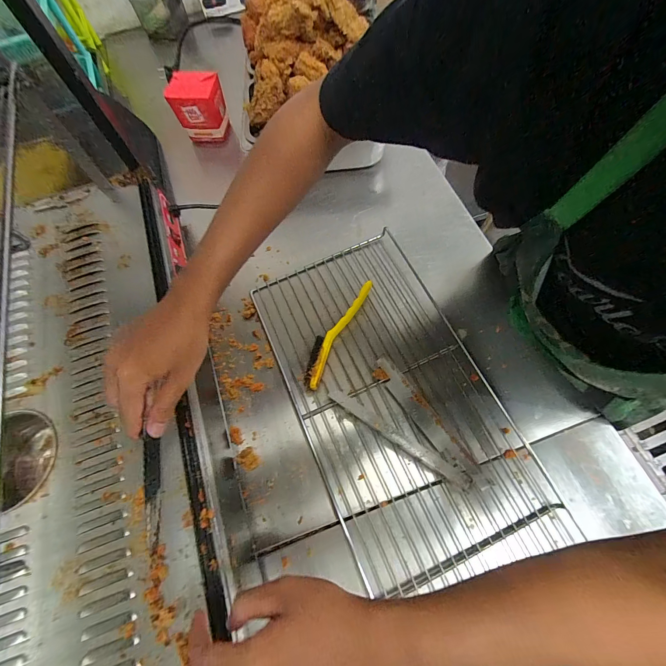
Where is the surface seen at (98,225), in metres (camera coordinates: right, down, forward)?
(-0.390, -0.179, 0.521)

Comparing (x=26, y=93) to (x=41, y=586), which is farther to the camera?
(x=26, y=93)

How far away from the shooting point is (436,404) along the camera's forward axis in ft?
1.681

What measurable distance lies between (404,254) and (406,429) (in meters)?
0.343

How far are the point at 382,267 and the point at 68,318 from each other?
52.7cm

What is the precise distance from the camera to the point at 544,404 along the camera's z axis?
0.516 metres

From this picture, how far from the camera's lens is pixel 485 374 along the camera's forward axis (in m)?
0.533

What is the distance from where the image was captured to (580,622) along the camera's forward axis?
219 millimetres

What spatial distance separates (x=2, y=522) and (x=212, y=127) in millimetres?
806

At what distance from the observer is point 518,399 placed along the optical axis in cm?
52.2

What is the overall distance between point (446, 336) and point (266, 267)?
0.365 meters

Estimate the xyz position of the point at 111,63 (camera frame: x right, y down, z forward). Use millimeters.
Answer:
(-633, -769, 894)

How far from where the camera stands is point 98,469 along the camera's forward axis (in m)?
0.382

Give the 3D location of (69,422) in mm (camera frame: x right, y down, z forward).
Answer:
(-341, 116, 405)

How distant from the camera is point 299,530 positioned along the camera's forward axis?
461 millimetres

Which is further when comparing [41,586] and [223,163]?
[223,163]

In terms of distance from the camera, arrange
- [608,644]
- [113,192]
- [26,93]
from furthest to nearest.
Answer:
1. [113,192]
2. [26,93]
3. [608,644]

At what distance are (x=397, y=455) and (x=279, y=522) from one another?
0.204 m

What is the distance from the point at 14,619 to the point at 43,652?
0.153ft

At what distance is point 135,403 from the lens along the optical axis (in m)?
0.293

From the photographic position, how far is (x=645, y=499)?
45.7cm

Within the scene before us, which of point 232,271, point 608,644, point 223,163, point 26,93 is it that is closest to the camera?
point 608,644

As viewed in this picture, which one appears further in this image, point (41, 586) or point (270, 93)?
point (270, 93)
